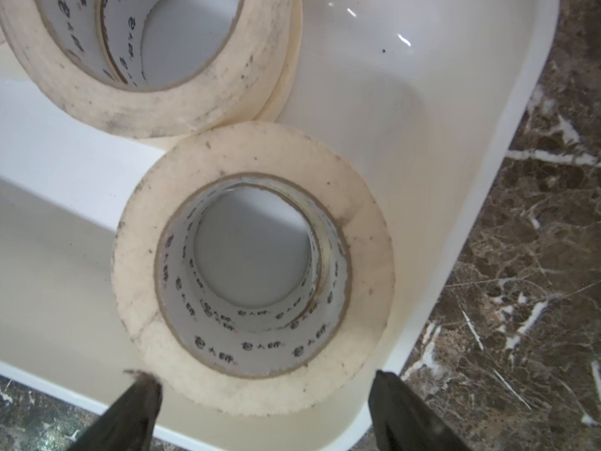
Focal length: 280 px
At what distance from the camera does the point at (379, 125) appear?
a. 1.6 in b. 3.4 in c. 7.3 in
c. 7.3 in
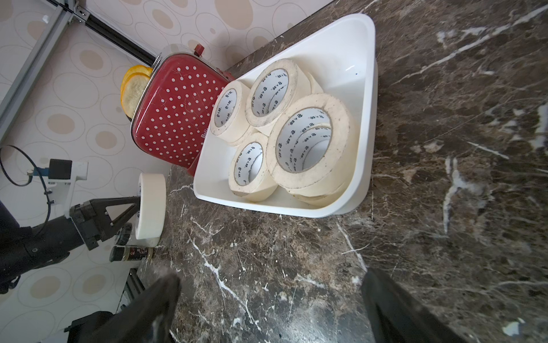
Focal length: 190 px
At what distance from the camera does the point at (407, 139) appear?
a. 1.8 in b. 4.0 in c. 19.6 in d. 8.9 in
d. 8.9 in
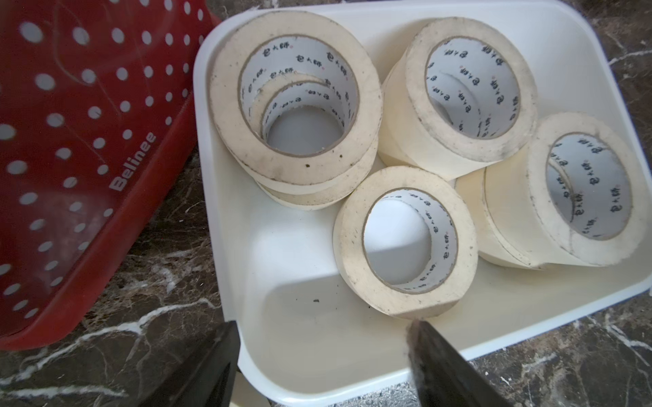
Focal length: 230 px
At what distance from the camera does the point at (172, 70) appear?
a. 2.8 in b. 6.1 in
b. 6.1 in
